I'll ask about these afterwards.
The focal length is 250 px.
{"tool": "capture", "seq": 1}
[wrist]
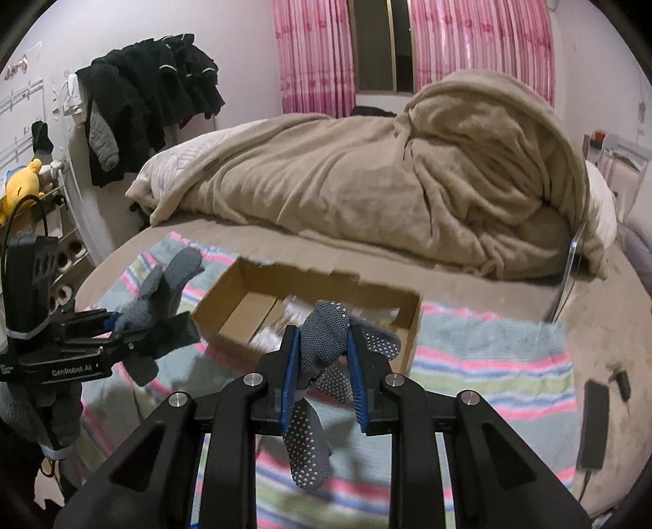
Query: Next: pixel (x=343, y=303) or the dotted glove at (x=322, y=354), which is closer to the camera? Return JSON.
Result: {"estimate": "dotted glove at (x=322, y=354)"}
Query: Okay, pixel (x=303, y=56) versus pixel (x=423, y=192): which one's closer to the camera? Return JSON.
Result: {"estimate": "pixel (x=423, y=192)"}
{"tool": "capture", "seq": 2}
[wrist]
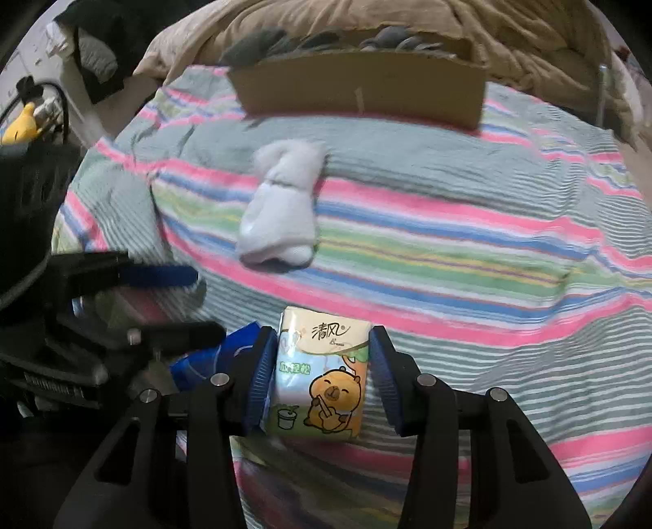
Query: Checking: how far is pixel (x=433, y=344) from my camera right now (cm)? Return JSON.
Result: {"estimate_cm": 13.2}
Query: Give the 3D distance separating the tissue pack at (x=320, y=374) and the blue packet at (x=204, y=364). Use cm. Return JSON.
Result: {"estimate_cm": 7.9}
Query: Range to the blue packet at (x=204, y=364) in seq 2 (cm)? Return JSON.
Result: {"estimate_cm": 13.5}
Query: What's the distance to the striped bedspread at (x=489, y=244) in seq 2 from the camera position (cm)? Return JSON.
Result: {"estimate_cm": 13.4}
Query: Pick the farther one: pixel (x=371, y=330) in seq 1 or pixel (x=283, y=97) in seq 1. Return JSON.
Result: {"estimate": "pixel (x=283, y=97) in seq 1"}
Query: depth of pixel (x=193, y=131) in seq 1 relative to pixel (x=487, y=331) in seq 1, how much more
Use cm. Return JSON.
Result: {"estimate_cm": 119.7}
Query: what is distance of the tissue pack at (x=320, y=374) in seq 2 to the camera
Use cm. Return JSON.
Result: {"estimate_cm": 10.6}
